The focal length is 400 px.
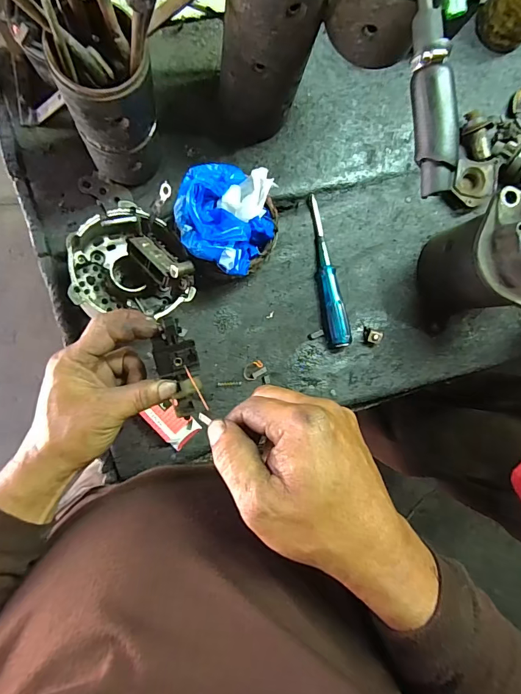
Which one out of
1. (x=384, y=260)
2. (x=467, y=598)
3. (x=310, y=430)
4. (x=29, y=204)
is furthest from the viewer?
(x=384, y=260)

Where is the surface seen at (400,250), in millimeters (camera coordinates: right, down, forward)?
(191, -131, 547)

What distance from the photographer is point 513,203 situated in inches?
16.63

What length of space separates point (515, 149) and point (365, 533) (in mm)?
555

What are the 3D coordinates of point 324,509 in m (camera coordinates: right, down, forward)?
(0.034, 0.086, 0.212)

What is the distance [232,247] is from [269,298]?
0.363 feet

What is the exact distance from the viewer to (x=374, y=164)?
0.536 meters

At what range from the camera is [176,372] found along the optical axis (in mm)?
333

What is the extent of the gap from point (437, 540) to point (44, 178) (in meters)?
1.482

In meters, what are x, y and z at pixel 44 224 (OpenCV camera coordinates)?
(-0.253, -0.143, 0.469)

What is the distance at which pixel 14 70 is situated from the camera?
461mm

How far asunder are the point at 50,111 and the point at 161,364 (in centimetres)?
34.6

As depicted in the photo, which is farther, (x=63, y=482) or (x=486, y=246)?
(x=486, y=246)

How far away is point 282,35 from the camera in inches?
13.64

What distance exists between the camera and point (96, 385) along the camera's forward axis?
1.070 ft

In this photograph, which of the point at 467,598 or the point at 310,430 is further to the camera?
the point at 467,598

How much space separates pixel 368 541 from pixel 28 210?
490 millimetres

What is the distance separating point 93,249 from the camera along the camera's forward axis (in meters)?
0.453

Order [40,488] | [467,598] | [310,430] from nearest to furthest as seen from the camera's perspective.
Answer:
[310,430], [467,598], [40,488]

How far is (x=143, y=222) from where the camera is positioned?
43.7cm

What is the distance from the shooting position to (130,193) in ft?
1.585

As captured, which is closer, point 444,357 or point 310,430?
point 310,430
